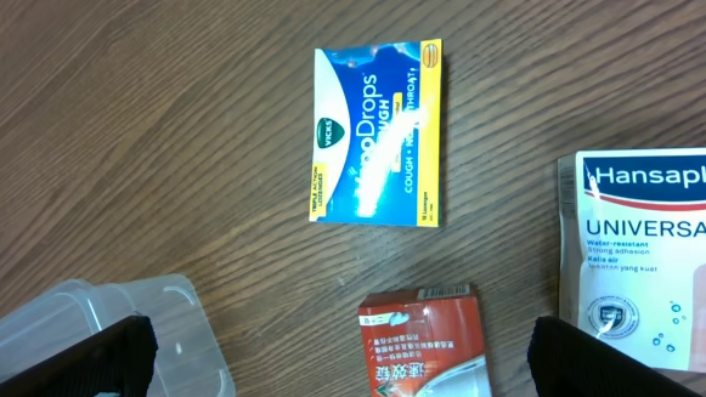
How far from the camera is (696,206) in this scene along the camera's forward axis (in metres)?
0.189

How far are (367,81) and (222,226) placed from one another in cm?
15.7

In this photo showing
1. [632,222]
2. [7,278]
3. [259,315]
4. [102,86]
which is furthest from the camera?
[7,278]

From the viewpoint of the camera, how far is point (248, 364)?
29.6 centimetres

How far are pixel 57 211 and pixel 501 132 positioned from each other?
38.4 centimetres

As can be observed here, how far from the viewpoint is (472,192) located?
25.4cm

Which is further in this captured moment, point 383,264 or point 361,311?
point 383,264

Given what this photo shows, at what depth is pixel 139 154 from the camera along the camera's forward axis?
1.072 feet

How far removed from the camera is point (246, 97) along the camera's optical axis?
29.9 centimetres

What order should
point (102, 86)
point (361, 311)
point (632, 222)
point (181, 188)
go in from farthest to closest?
1. point (102, 86)
2. point (181, 188)
3. point (361, 311)
4. point (632, 222)

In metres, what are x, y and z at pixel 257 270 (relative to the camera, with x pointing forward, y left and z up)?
(0.295, 0.073, -0.054)

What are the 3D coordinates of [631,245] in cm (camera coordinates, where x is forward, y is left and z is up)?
(19.5, -13.4, -2.3)

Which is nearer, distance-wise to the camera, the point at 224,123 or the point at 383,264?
the point at 383,264

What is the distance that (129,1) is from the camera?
0.332 m

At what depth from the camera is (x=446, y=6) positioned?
259mm

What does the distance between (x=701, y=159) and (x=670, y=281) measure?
0.194 feet

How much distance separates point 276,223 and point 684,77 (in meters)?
0.264

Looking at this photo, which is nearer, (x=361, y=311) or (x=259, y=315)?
(x=361, y=311)

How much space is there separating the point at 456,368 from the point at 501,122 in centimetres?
15.0

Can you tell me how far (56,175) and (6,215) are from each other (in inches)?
3.03

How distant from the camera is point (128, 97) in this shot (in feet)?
1.085

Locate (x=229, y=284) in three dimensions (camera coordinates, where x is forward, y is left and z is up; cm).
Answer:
(30.1, 9.6, -6.7)

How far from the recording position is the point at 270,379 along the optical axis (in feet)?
0.954
